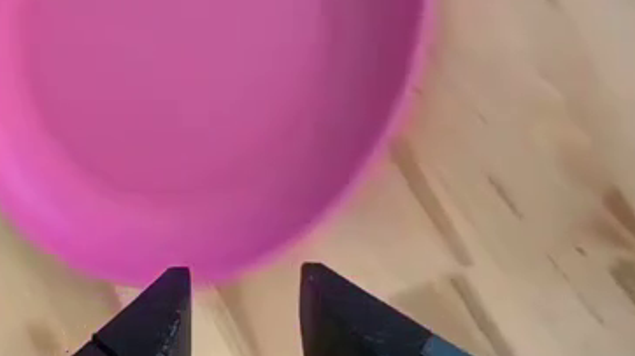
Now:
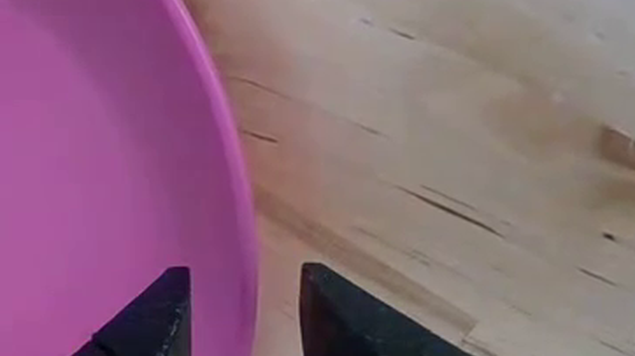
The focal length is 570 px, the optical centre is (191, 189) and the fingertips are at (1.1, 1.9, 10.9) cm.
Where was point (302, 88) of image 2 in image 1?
[456, 68]
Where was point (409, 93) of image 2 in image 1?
[520, 109]
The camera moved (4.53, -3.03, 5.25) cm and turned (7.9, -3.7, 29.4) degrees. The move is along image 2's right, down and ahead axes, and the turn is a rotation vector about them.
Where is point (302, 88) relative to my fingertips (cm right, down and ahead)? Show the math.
Same point in image 1: (456, 68)
Lens distortion: small
Without the rotation = (456, 68) rotated by (-7.9, 3.7, -29.4) degrees = (416, 21)
Shift in x = 416 - 302 = 114 px
Pixels from centre = 416 - 191 = 225 px
Depth = (focal length * move right - pixels from centre * move ahead) / shift = (570 * 4.53 - 225 * 5.25) / 114 = (2582.1 - 1181.25) / 114 = 1400.85 / 114 = 12.3 cm
Right of the camera = (x - centre x) * depth / focal length = (302 - 191) * 12.3 / 570 = 2.4 cm
Down from the camera = (y - centre y) * depth / focal length = (88 - 189) * 12.3 / 570 = -2.2 cm
Offset = (right, down, depth) - fingertips = (2.4, -2.2, 12.3) - (1.1, 1.9, 10.9) = (1.3, -4.1, 1.4) cm
Between the fingers? no
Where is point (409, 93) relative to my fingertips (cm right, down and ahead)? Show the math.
Same point in image 1: (520, 109)
Lens distortion: small
Without the rotation = (520, 109) rotated by (-7.9, 3.7, -29.4) degrees = (495, 22)
Shift in x = 495 - 409 = 86 px
Pixels from centre = 495 - 191 = 304 px
Depth = (focal length * move right - pixels from centre * move ahead) / shift = (570 * 4.53 - 304 * 5.25) / 86 = (2582.1 - 1596) / 86 = 986.1 / 86 = 11.5 cm
Right of the camera = (x - centre x) * depth / focal length = (409 - 191) * 11.5 / 570 = 4.4 cm
Down from the camera = (y - centre y) * depth / focal length = (93 - 189) * 11.5 / 570 = -1.9 cm
Offset = (right, down, depth) - fingertips = (4.4, -1.9, 11.5) - (1.1, 1.9, 10.9) = (3.3, -3.8, 0.6) cm
Between the fingers? no
